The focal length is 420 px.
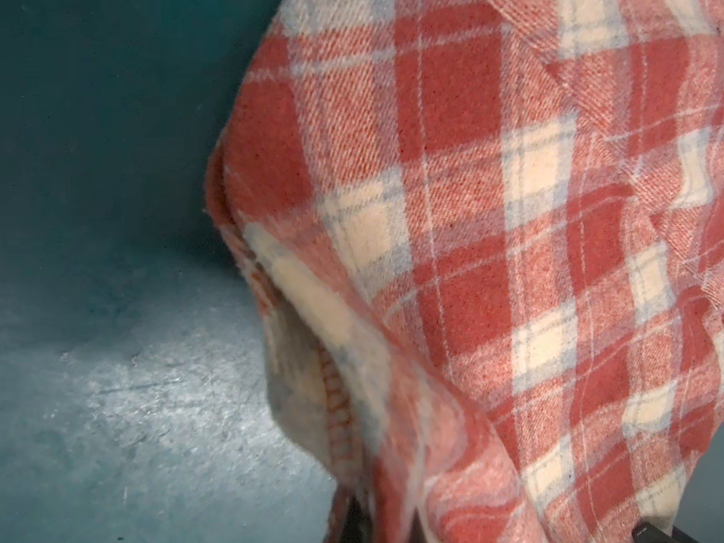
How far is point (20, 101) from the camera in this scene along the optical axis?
0.398 feet

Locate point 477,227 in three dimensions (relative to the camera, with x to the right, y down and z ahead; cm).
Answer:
(4.9, -1.7, 17.6)

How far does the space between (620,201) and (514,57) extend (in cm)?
9.8

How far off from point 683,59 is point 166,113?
235 mm

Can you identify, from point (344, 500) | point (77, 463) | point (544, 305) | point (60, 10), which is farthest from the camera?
point (544, 305)

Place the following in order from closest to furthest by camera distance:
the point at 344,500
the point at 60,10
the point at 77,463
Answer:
the point at 344,500, the point at 60,10, the point at 77,463

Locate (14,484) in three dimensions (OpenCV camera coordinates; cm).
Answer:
(-11.1, 6.4, 13.6)

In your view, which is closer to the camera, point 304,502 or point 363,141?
point 363,141

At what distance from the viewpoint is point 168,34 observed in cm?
13.3

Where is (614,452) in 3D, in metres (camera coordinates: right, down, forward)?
(0.161, 0.108, 0.258)

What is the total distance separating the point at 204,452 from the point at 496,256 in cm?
14.1

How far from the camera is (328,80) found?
0.144 meters

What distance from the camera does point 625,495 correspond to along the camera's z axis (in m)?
0.272

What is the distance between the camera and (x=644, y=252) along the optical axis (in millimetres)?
228

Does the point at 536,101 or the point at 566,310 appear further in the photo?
the point at 566,310

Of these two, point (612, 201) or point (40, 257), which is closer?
point (40, 257)

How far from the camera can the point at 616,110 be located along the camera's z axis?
0.638ft

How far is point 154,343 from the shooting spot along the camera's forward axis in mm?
147

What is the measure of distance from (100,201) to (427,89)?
0.116 metres

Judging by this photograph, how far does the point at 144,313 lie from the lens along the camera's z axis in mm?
144

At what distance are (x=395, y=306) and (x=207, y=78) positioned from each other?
10.1 centimetres

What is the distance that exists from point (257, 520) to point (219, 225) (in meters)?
0.119

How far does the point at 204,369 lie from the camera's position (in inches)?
6.13
